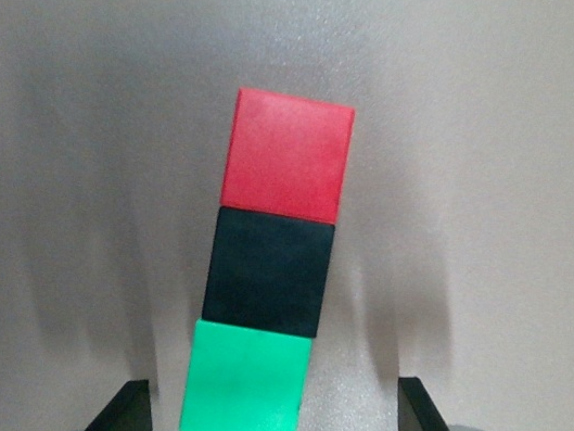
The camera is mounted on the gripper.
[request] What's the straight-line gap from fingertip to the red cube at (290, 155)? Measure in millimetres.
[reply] 95
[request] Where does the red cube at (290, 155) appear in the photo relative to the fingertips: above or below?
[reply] above
